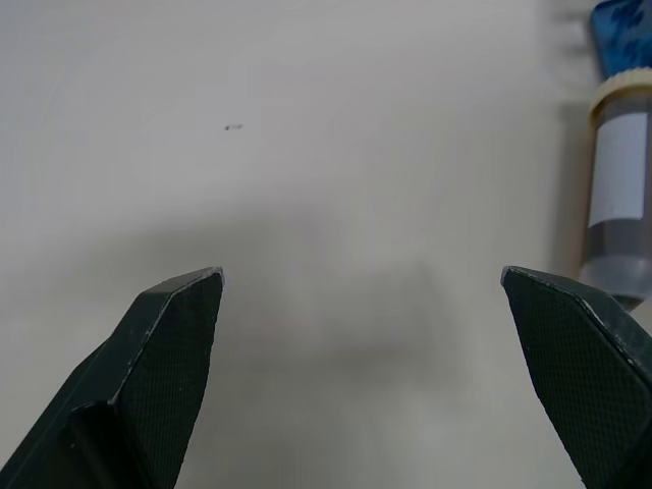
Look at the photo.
What distance is the surface at x=546, y=293 from the camera at?
(a) 4 cm
(b) 8 cm
(c) 28 cm
(d) 15 cm
(b)
Can you tell me which is farther away, the surface at x=614, y=405 or the surface at x=615, y=116?
(a) the surface at x=614, y=405
(b) the surface at x=615, y=116
(b)
If I'm looking through this camera, how far away is the surface at x=584, y=343?
(a) 1 cm
(b) 7 cm
(c) 2 cm
(d) 4 cm
(b)
Which one is farther, camera-wise: the surface at x=395, y=378 or the surface at x=205, y=274?
(a) the surface at x=395, y=378
(b) the surface at x=205, y=274
(a)
Can you estimate how far the surface at x=205, y=274 is from the surface at x=168, y=465? A rough figure will do.
4 cm
the depth at the surface at x=168, y=465?
(a) 7 cm
(b) 5 cm
(a)
